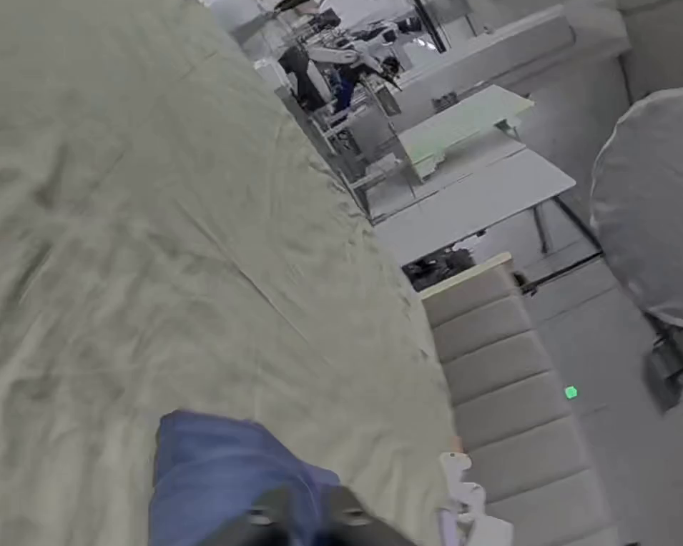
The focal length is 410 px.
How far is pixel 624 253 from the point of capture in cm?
136.0

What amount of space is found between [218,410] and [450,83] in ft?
20.685

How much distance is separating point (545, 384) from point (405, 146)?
11.995 ft

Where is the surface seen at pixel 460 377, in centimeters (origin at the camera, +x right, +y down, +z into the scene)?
(37.3, 31.9, 120.5)

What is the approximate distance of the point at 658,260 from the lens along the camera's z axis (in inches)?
49.13

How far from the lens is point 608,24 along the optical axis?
339.9 centimetres

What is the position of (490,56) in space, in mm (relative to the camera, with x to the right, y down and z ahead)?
(2255, -3275, 5363)

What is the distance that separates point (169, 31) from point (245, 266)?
1.440 ft

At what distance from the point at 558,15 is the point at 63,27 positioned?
22.864 ft

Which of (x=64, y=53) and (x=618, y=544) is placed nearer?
(x=64, y=53)

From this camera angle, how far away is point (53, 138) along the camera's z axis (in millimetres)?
244

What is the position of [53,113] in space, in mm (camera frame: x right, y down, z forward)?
(-221, -132, 252)

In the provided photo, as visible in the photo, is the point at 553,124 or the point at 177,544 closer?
the point at 177,544

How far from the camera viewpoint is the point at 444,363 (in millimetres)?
1271

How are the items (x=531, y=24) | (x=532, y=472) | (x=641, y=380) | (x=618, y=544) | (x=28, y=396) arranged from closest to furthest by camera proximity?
(x=28, y=396) < (x=618, y=544) < (x=532, y=472) < (x=531, y=24) < (x=641, y=380)

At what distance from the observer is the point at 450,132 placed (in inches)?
163.36

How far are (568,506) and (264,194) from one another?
979 millimetres

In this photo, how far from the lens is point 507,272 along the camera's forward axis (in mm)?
1398

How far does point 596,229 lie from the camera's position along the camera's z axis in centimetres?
143.9

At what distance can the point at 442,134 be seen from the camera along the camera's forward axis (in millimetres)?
4198

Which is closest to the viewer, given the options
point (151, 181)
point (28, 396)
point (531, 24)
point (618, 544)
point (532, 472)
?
point (28, 396)

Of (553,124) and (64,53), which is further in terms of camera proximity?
(553,124)

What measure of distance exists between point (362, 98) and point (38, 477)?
5130mm
